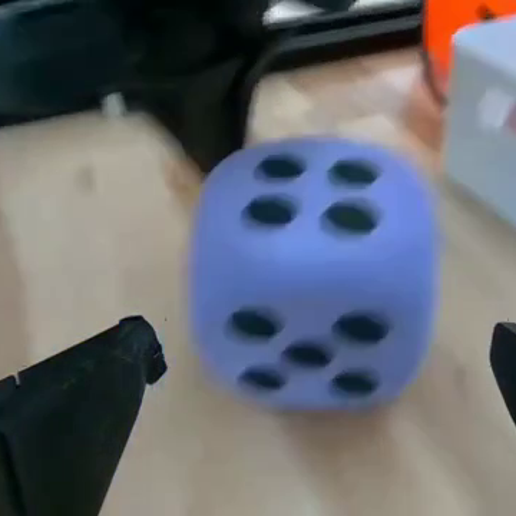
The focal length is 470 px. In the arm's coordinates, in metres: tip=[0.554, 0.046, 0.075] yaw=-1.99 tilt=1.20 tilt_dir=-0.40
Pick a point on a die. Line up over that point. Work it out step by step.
Die: at (314, 273)
Spot straight below the gripper: (319, 490)
Gap right in the image ~ -0.001 m
Gap up in the image ~ 0.019 m
Image right, in the arm's axes = (cos(yaw), sin(yaw)) = (cos(-1.99), sin(-1.99)) = (-0.407, -0.913)
Image up, in the arm's axes = (-sin(yaw), cos(yaw)) = (0.913, -0.407)
Move = gap right * image right + gap up * image up = -0.001 * (-0.407, -0.913) + 0.019 * (0.913, -0.407) = (0.018, -0.007) m
Target = tip + move = (0.554, 0.046) + (0.018, -0.007) = (0.572, 0.039) m
Distance to move = sqrt(0.018**2 + (-0.007)**2) = 0.019 m
Lined up already (within 0.02 m)? 0.019 < 0.02, so yes
